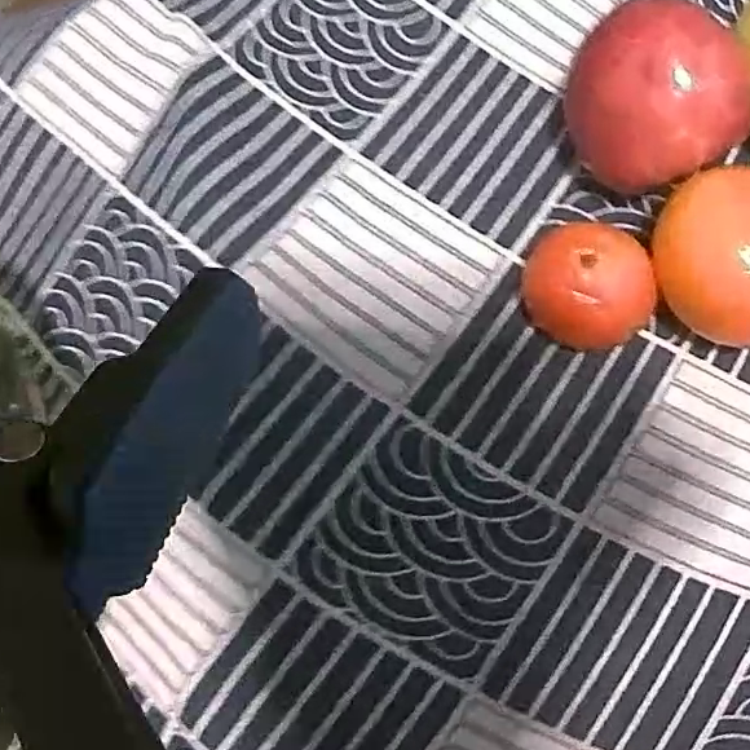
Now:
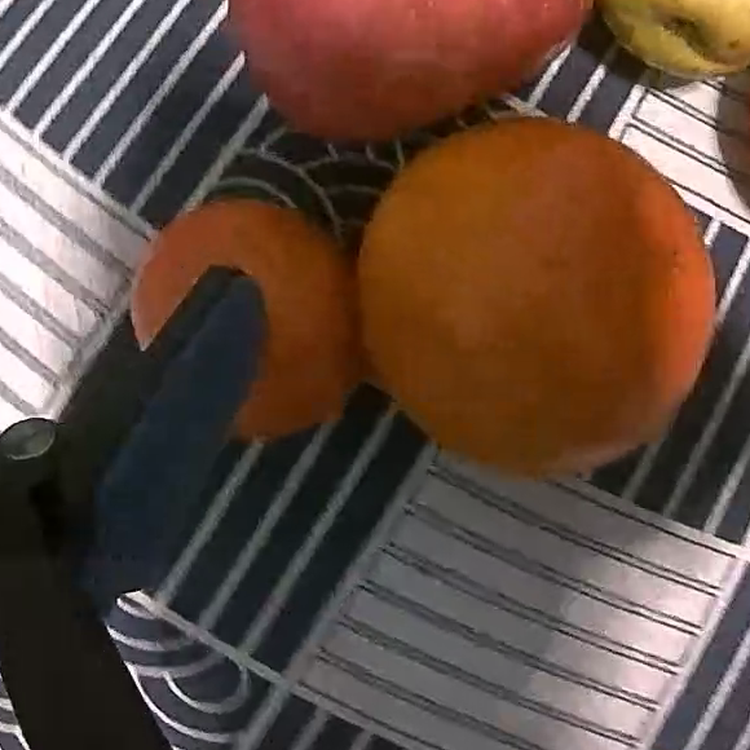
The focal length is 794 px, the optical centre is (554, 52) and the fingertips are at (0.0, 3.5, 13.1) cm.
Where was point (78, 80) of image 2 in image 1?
[447, 162]
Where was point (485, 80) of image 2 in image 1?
[713, 153]
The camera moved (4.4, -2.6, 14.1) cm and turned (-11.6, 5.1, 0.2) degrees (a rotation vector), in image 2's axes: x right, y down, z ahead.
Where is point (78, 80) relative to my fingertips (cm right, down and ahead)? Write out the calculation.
In image 1: (447, 162)
Lens distortion: too large to triangulate
Depth ≈ 16.5 cm
Right of the camera ≈ -11.4 cm
Down from the camera ≈ 0.7 cm
Offset = (right, down, depth) − fingertips = (-11.4, 0.7, 16.5) − (0.0, 3.5, 13.1) = (-11.4, -2.8, 3.4) cm
Would closing now pinch that exact spot? no
